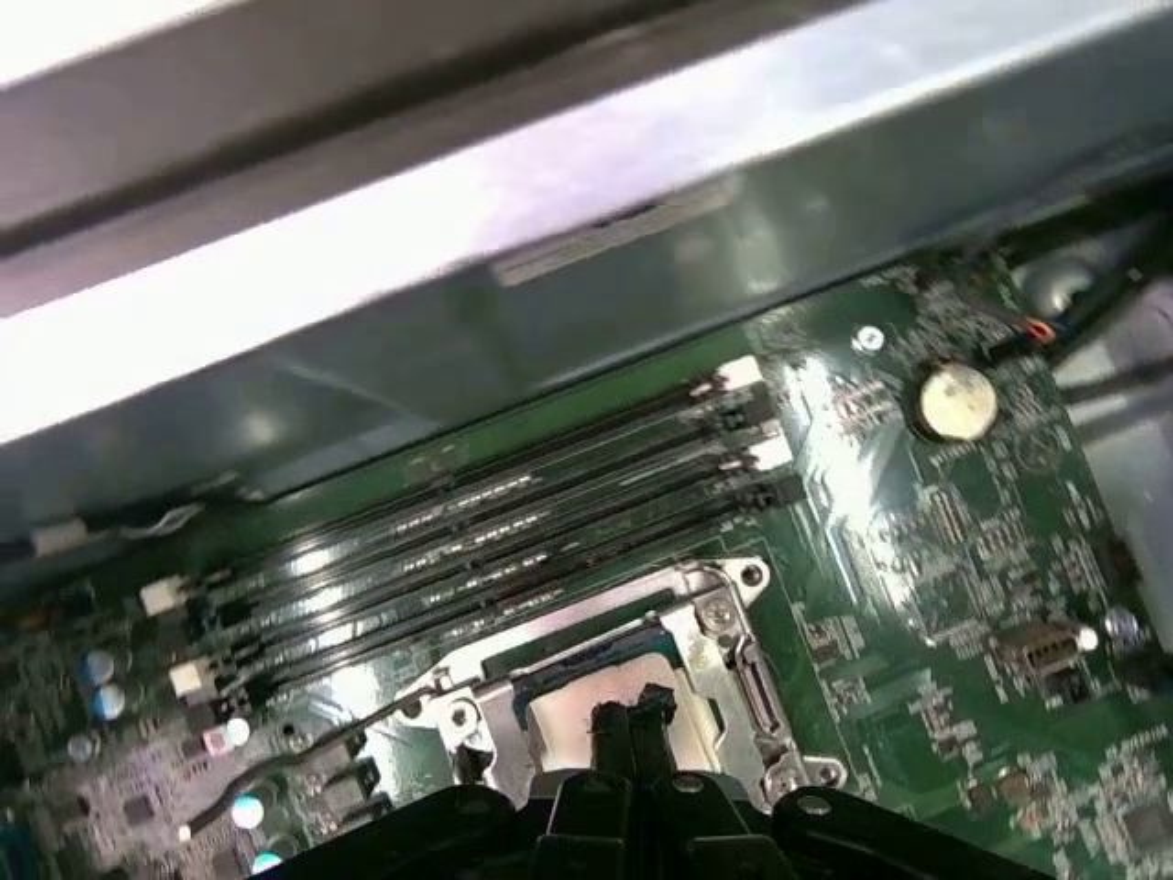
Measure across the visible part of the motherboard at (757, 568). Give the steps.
Real size ≈ 27.4 cm
Edge pixels: (96, 568), (1137, 568)
Size in the image = 1137 − 96 = 1041 px
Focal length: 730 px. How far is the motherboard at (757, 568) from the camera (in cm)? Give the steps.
Distance from the camera = focal length × real size ÷ size in the image = 730 × 27.4 ÷ 1041 = 19.2 cm
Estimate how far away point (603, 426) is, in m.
0.189
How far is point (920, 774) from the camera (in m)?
0.191
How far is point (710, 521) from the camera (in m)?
0.190
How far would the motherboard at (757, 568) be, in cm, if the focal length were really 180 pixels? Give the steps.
Distance from the camera = focal length × real size ÷ size in the image = 180 × 27.4 ÷ 1041 = 4.7 cm
